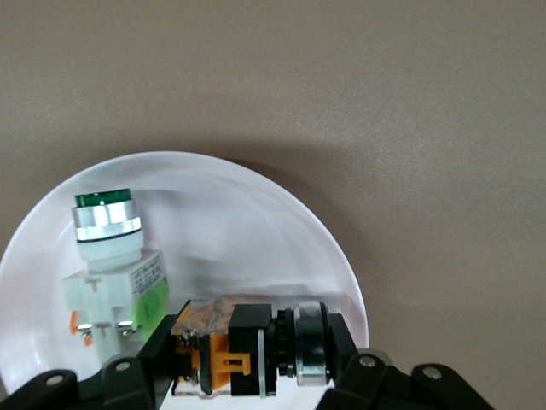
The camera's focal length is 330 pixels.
Query: Is it the case that the surface at (x=181, y=204) lies farther from the camera than the green cap at (x=103, y=198)?
Result: Yep
Query: Depth-wise, the orange switch at (x=247, y=351) or the surface at (x=484, y=208): which comes first?
Result: orange switch at (x=247, y=351)
Query: Identify the one closer to the camera: the surface at (x=331, y=366) or the surface at (x=44, y=146).
Result: surface at (x=331, y=366)
Query: depth from camera for the surface at (x=217, y=308)
Measure in millimeters.
Result: 151
Query: How far from the camera would you say the surface at (x=240, y=358) is? Measure in millimeters.
Result: 130
